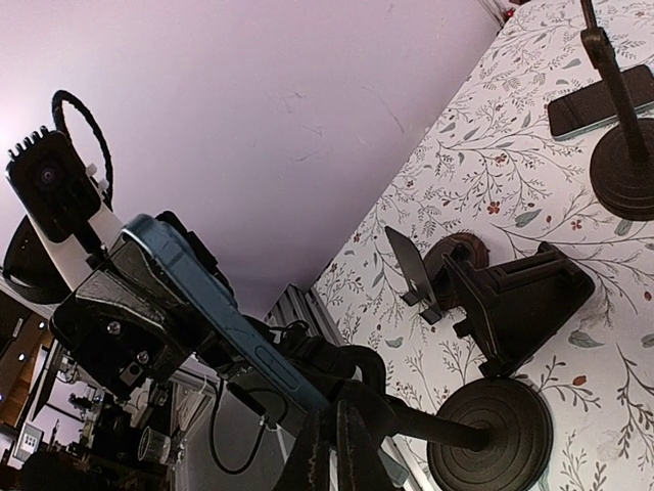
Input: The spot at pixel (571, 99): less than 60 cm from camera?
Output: yes
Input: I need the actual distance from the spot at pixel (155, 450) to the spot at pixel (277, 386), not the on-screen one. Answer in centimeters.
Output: 79.1
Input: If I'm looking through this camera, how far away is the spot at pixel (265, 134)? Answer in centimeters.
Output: 56.4
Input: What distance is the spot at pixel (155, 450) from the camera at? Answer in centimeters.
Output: 63.3
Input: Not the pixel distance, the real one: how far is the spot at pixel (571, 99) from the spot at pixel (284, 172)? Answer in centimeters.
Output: 46.1
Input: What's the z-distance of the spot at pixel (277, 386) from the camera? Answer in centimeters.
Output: 9.1
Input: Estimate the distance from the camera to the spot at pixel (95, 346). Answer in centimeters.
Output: 14.6
